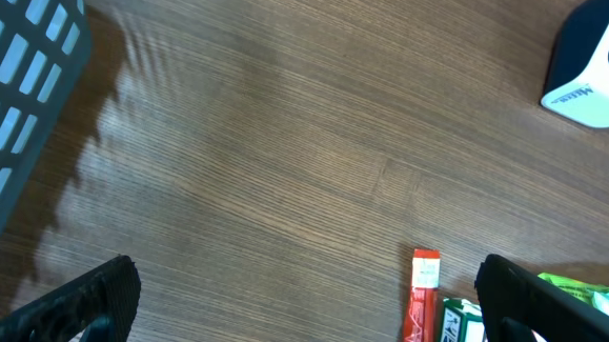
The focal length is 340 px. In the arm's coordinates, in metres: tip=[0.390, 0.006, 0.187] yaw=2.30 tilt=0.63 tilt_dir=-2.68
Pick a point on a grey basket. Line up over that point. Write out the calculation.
Grey basket: pixel (32, 40)
Spot straight below the gripper: (263, 228)
Error right in the image ~ -0.141 m
Error up in the image ~ 0.111 m
Image right, in the arm's axes = (cos(yaw), sin(yaw)) = (cos(2.30), sin(2.30)) = (-0.666, 0.746)
Image up, in the arm's axes = (-sin(yaw), cos(yaw)) = (-0.746, -0.666)
Move = error right * image right + error up * image up = -0.141 * (-0.666, 0.746) + 0.111 * (-0.746, -0.666) = (0.011, -0.179) m
New position = tip + move = (0.390, 0.006) + (0.011, -0.179) = (0.401, -0.173) m
Distance to move = sqrt(0.011**2 + (-0.179)**2) = 0.179 m
Already lined up (within 0.02 m)? 0.179 >= 0.02, so no
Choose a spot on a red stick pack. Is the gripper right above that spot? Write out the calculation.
Red stick pack: pixel (420, 316)
Spot straight below the gripper: (263, 228)
Error right in the image ~ 0.142 m
Error up in the image ~ -0.078 m
Image right, in the arm's axes = (cos(yaw), sin(yaw)) = (cos(2.30), sin(2.30)) = (-0.666, 0.746)
Image up, in the arm's axes = (-sin(yaw), cos(yaw)) = (-0.746, -0.666)
Move = error right * image right + error up * image up = 0.142 * (-0.666, 0.746) + (-0.078) * (-0.746, -0.666) = (-0.036, 0.158) m
New position = tip + move = (0.390, 0.006) + (-0.036, 0.158) = (0.354, 0.164) m
Distance to move = sqrt((-0.036)**2 + 0.158**2) = 0.162 m
Lined up (within 0.02 m)? 0.162 >= 0.02, so no
